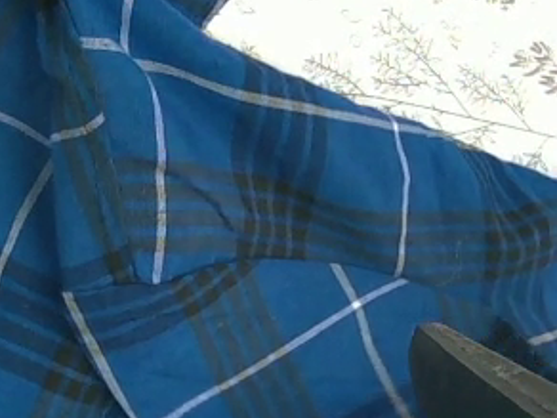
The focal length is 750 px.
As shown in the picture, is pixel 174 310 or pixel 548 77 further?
pixel 548 77

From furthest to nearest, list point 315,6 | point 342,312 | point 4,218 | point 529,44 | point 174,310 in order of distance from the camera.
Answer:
point 529,44 → point 315,6 → point 342,312 → point 174,310 → point 4,218

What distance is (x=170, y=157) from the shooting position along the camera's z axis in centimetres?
26.5

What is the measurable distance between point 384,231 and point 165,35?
0.404 ft

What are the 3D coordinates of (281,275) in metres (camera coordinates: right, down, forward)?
(0.001, 0.028, 0.307)

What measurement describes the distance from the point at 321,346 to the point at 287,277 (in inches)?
1.36

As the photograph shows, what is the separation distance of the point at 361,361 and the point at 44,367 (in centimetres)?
13.6

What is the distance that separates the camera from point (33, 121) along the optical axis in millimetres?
264

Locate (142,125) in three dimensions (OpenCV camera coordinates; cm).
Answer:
(-4.8, -2.9, 25.8)

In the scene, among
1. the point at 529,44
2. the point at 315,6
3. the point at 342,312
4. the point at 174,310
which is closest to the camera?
the point at 174,310

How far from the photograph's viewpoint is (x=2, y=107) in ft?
0.848

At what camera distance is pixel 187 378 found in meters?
0.289

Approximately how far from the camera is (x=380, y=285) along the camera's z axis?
0.332 m

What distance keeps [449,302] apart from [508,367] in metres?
0.235

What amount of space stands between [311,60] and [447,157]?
75mm

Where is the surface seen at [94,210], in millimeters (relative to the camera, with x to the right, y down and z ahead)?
(-65, 1, 257)

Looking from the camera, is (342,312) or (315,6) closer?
(342,312)

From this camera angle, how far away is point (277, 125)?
291 mm

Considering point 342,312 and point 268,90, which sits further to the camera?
point 342,312

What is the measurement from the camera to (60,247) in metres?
0.262

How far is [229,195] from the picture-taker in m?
0.287

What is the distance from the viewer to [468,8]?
0.394 metres

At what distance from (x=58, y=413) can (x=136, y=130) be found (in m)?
0.112
